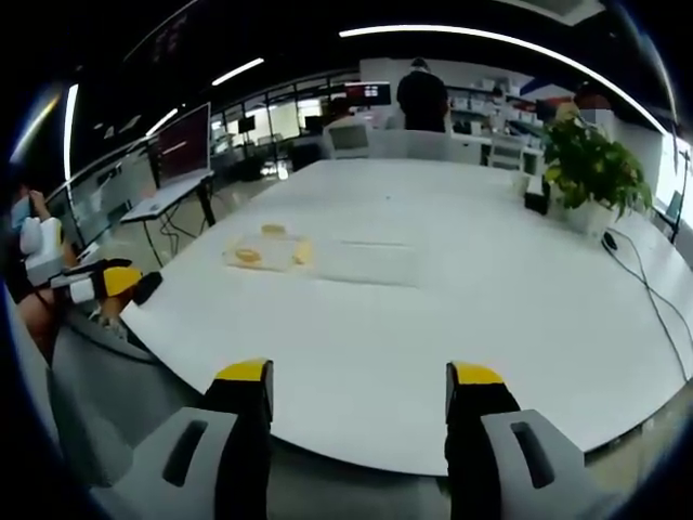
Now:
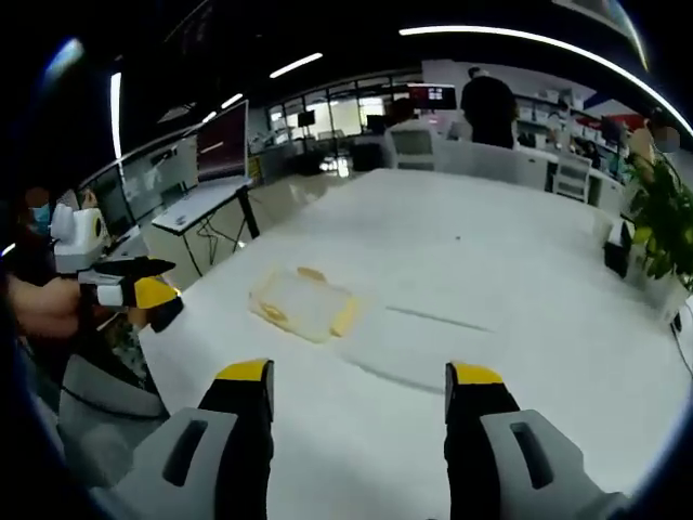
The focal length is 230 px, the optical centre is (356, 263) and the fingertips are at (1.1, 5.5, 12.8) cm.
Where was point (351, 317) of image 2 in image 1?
[310, 251]
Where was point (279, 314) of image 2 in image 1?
[253, 255]
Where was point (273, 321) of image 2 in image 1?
[246, 265]
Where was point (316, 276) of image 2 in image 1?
[278, 230]
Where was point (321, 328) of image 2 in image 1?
[287, 262]
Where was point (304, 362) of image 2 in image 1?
[276, 287]
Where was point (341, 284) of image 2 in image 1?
[299, 234]
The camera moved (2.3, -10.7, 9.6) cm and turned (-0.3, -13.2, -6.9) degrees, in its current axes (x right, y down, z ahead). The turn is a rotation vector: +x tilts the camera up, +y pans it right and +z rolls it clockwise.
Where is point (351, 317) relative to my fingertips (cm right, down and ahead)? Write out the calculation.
In image 1: (310, 251)
Lens distortion: small
With the camera's turn undone = (310, 251) rotated by (0.3, 13.2, 6.9) degrees = (365, 248)
Shift in y = 248 - 317 = -69 px
Pixels from centre = 248 - 263 = -15 px
Depth = (focal length * move down - pixels from centre * move ahead) / shift = (230 * (-10.7) - (-15) * 9.6) / (-69) = (-2461 - (-144)) / (-69) = -2317 / (-69) = 33.6 cm
Right of the camera = (x - centre x) * depth / focal length = (351 - 356) * 33.6 / 230 = -0.7 cm
Down from the camera = (y - centre y) * depth / focal length = (317 - 263) * 33.6 / 230 = 7.9 cm
Offset = (right, down, depth) - fingertips = (-0.7, 7.9, 33.6) - (1.1, 5.5, 12.8) = (-1.8, 2.4, 20.8) cm
Between the fingers? no
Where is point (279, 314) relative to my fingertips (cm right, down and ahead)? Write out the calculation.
In image 1: (253, 255)
Lens distortion: too large to triangulate
Depth by eye: about 30.6 cm
Right of the camera: about -10.8 cm
Down from the camera: about 7.2 cm
Offset = (right, down, depth) - fingertips = (-10.8, 7.2, 30.6) - (1.1, 5.5, 12.8) = (-11.9, 1.7, 17.8) cm
Between the fingers? no
